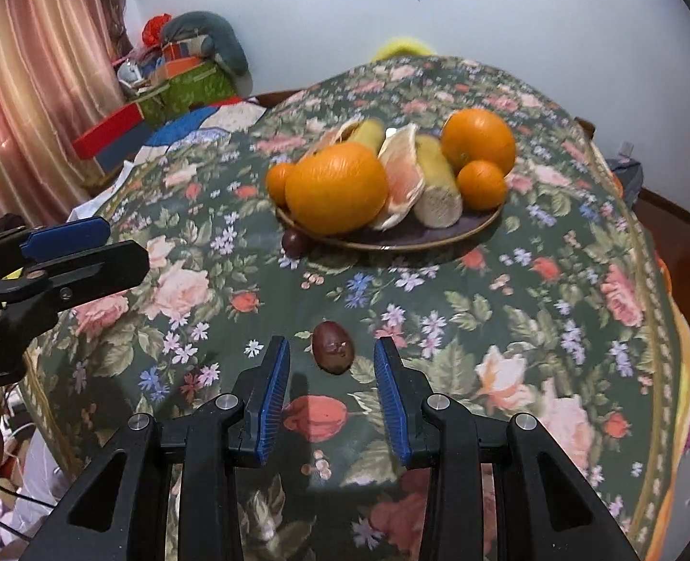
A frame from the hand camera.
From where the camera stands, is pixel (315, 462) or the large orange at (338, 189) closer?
pixel (315, 462)
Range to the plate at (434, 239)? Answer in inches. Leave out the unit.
7.1
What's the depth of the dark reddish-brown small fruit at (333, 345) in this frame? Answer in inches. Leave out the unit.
5.8
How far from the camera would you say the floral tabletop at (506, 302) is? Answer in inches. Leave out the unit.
6.3
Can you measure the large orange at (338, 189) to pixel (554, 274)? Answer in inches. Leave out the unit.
6.4
